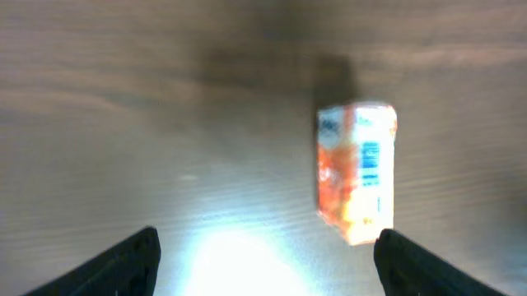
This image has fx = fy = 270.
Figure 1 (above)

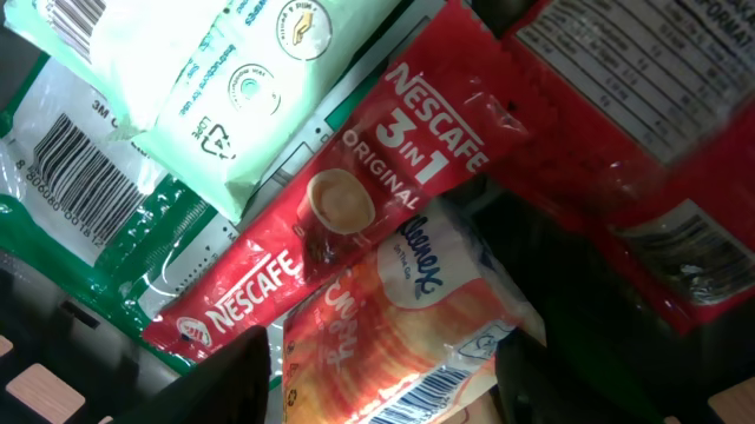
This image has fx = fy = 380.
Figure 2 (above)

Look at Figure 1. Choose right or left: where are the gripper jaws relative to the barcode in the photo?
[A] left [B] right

[A] left

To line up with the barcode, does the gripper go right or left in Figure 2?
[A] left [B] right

[A] left

